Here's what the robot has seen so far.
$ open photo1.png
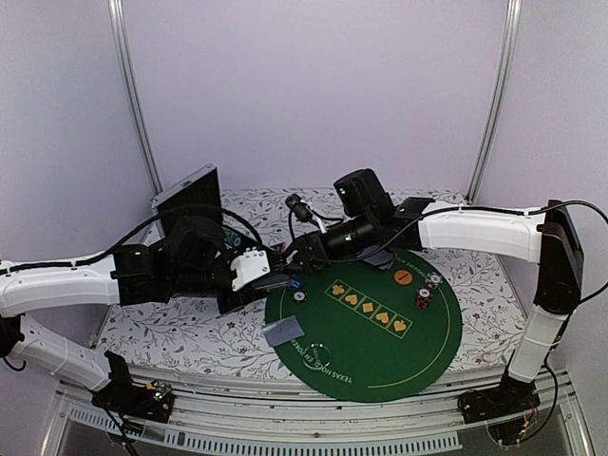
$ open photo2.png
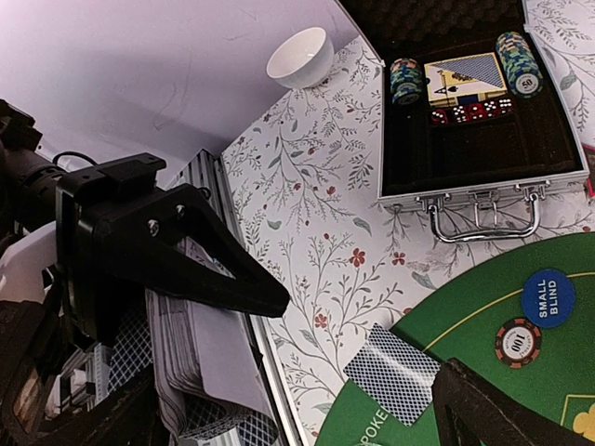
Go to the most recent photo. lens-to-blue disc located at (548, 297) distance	19.5 cm
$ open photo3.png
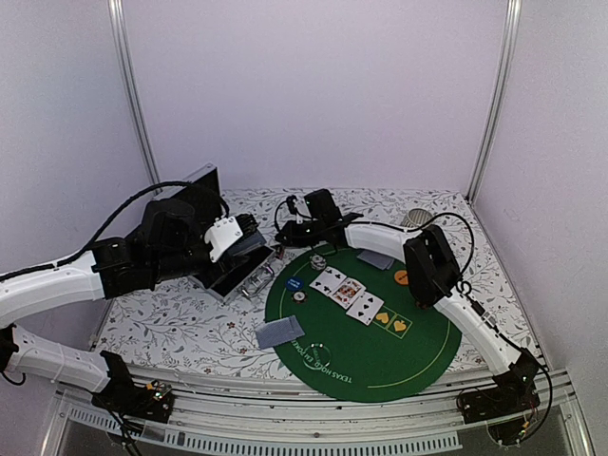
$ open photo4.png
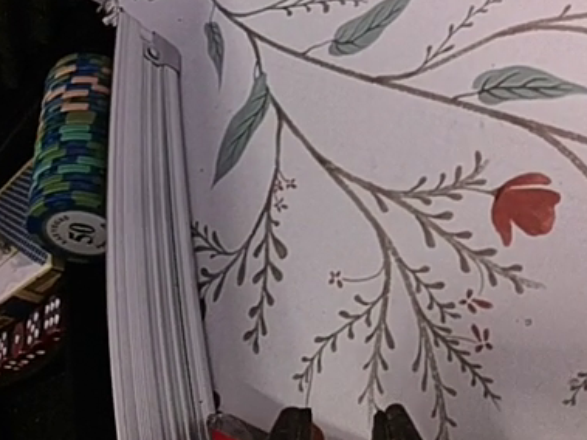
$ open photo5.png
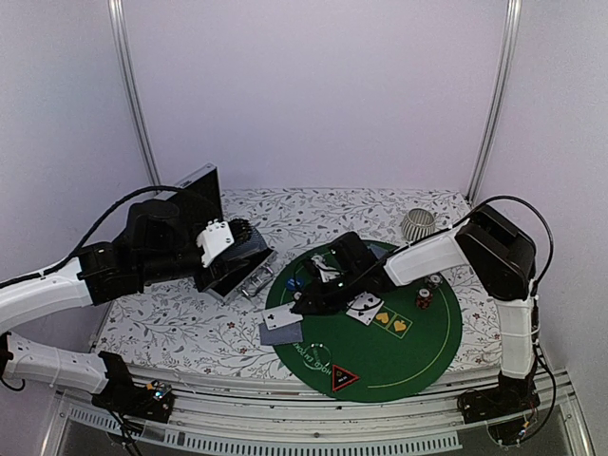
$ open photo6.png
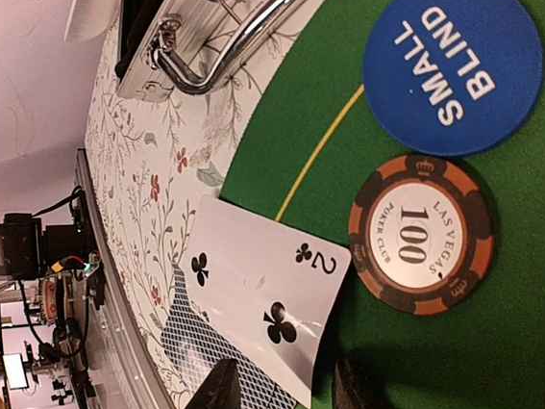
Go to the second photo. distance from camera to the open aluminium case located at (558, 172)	20.0 cm
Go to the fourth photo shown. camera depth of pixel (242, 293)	15.0 cm
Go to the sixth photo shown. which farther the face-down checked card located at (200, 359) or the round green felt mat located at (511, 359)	the face-down checked card
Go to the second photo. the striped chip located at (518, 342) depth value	19.8 cm
